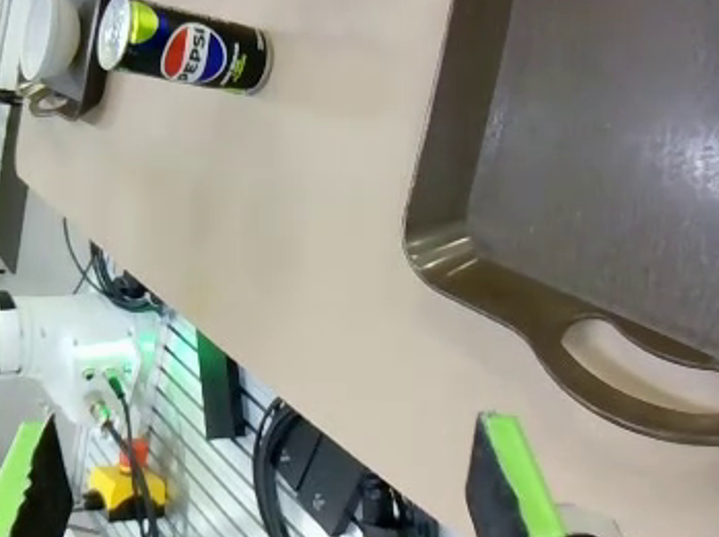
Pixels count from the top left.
Measured across, the can located at (153, 40) comes to 0.05 m.
From one end to the other, the can located at (153, 40) is roughly 0.13 m.
The straight-line distance between the tray located at (666, 142) and the can located at (153, 40) is 0.32 m.
